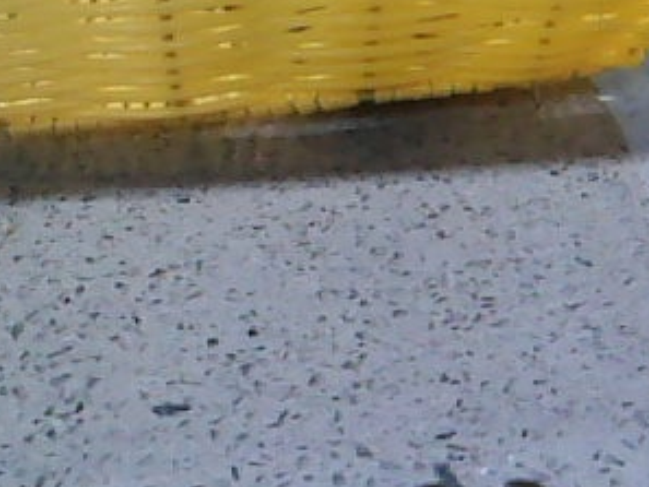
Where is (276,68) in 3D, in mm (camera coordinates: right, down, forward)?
(-10, -39, 243)

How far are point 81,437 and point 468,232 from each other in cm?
9.1

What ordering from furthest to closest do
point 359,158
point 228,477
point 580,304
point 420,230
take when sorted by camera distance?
point 359,158, point 420,230, point 580,304, point 228,477

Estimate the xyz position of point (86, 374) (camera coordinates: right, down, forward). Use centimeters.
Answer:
(-4.3, 2.4, 20.4)

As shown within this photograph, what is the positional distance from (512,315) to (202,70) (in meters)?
0.088

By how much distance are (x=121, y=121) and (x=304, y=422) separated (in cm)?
10.0

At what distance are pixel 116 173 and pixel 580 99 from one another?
0.118 metres

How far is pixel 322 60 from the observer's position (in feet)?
0.793

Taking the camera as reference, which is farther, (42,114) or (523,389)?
(42,114)

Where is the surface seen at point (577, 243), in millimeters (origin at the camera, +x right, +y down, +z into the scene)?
(55, 0, 227)

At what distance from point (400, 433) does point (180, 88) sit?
102mm

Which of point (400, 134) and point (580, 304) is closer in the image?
point (580, 304)

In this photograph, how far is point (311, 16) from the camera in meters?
0.227

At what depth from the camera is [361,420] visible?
18.9 cm

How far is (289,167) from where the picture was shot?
0.258 metres

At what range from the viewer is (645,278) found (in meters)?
0.216

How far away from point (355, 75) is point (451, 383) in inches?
3.34

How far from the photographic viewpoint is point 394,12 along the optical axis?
227 mm

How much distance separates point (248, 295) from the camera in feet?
0.719

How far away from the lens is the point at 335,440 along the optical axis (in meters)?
0.186

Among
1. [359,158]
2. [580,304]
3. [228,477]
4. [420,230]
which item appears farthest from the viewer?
[359,158]

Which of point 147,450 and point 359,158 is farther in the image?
point 359,158

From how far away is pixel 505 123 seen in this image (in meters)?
0.269
